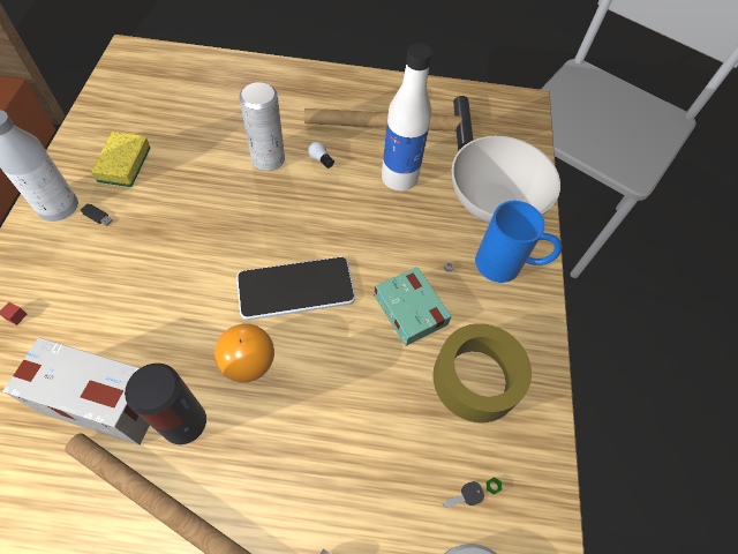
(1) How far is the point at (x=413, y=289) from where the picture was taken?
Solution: It's 71.3cm away.
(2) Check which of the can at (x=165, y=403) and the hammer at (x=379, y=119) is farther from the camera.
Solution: The farther one is the hammer.
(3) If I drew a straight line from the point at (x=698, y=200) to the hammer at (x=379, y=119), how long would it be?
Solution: They're about 172.4cm apart.
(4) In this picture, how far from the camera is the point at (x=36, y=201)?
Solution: That's 72.9cm.
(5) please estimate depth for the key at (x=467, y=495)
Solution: Approximately 60.9cm.
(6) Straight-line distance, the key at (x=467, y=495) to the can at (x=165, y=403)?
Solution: Around 35.1cm, point to point.
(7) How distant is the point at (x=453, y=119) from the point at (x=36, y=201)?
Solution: Roughly 64.2cm in a straight line.
